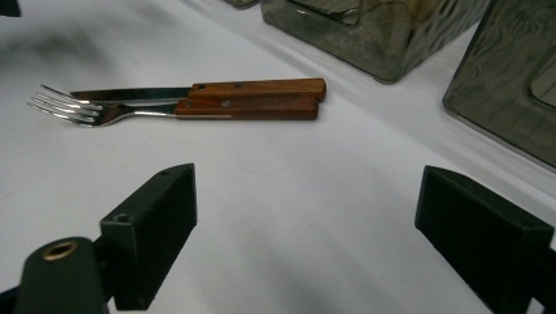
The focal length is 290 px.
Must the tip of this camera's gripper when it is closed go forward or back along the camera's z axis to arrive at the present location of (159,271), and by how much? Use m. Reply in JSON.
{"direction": "back", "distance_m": 0.041}

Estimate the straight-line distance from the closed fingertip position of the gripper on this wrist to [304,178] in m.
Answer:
0.05

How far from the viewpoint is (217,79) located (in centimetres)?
22.6

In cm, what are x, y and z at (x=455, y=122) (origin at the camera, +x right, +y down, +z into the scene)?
(11.0, -2.1, 17.5)

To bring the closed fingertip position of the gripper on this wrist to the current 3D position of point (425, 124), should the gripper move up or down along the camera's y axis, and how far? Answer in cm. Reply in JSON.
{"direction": "up", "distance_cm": 2.6}

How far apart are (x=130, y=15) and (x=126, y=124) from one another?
7.18 inches

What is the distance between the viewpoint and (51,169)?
0.615 ft

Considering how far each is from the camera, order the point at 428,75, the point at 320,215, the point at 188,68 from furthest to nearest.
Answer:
1. the point at 188,68
2. the point at 428,75
3. the point at 320,215

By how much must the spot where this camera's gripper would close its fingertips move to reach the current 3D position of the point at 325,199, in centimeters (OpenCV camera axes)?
(1.7, 1.6, 4.0)

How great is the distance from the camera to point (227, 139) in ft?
0.61

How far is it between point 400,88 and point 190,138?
0.15 metres

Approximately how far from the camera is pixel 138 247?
0.06m

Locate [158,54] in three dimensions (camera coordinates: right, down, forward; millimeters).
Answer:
(-109, -94, 259)

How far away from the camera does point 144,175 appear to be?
0.17m

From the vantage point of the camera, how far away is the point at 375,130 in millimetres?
177

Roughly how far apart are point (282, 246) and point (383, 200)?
0.06m

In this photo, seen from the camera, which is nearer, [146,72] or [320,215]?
[320,215]

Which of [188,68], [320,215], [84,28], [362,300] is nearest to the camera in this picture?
[362,300]

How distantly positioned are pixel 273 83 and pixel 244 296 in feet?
0.44

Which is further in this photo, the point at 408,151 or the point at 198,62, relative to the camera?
the point at 198,62

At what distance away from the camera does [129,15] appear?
1.036 ft

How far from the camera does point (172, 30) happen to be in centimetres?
28.3

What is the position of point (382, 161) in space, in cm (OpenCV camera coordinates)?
(6.0, 0.3, 16.3)

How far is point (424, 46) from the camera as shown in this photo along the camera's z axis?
196mm

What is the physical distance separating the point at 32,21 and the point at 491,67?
0.45 m

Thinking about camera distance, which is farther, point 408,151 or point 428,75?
point 428,75

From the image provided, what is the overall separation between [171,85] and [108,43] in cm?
11.4
